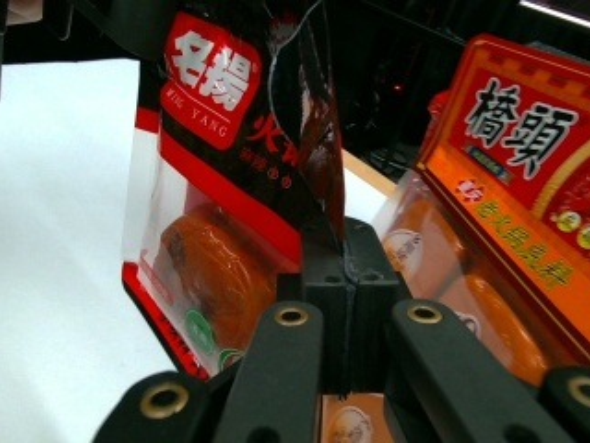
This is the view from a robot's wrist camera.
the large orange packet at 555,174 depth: 17.1 cm
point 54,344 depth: 26.6 cm
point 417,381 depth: 6.0 cm
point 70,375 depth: 25.4 cm
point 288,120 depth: 10.3 cm
